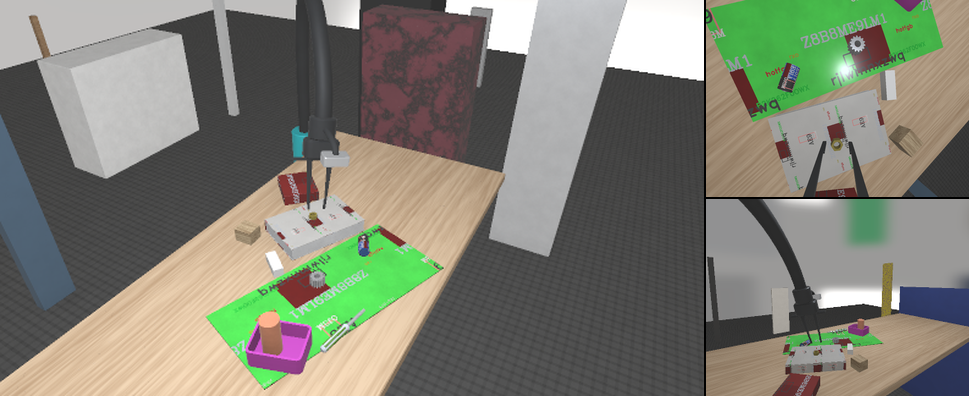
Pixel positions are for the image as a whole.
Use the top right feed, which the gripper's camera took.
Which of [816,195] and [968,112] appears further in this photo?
[968,112]

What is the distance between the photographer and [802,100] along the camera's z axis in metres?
0.214

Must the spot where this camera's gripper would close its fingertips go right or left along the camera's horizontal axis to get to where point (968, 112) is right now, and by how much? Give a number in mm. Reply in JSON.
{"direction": "right", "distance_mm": 364}

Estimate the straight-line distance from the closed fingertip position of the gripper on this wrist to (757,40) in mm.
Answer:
238

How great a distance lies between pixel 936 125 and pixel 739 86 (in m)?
0.460

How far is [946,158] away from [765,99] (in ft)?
6.144

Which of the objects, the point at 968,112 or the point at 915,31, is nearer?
the point at 915,31

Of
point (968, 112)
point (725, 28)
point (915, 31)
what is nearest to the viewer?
point (725, 28)

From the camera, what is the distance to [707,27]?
0.188 meters

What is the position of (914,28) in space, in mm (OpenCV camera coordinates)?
(187, -171, 253)

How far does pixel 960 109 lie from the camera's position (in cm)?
28.4

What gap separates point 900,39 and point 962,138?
5.849 feet

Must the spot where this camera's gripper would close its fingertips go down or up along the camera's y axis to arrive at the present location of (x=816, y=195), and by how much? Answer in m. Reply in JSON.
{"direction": "down", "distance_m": 0.134}

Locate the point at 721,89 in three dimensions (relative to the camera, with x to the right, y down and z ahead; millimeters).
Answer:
(-217, -17, 193)

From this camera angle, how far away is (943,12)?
0.268 m

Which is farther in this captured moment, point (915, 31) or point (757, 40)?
point (915, 31)

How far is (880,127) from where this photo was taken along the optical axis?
0.211 meters

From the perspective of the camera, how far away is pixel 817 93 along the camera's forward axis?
21.9 cm

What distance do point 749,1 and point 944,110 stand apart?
0.505 meters

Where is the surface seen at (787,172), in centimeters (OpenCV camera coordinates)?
(-8.9, 13.1, 18.4)

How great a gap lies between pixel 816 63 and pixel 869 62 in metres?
0.118

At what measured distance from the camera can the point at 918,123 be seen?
0.866ft

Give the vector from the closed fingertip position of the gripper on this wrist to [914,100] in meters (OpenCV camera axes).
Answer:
(0.193, -0.061, 0.101)

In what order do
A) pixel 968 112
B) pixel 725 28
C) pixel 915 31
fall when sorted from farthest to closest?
pixel 968 112, pixel 915 31, pixel 725 28

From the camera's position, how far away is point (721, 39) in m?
0.189

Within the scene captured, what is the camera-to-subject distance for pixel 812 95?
217mm

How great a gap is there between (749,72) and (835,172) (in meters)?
0.252
